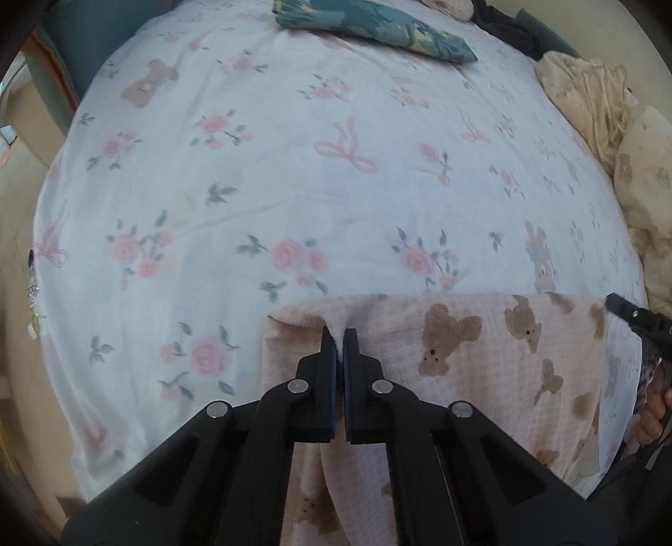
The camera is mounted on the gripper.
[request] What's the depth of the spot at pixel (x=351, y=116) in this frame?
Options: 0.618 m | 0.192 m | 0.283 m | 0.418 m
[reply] 0.192 m
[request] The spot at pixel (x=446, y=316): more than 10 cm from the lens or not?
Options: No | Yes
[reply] Yes
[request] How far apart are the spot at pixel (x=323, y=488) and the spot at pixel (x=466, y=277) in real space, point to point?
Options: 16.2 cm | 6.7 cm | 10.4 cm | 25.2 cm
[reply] 16.2 cm
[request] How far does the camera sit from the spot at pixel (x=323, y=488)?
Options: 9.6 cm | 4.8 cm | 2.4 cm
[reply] 9.6 cm
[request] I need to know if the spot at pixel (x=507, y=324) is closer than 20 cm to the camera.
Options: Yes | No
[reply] Yes
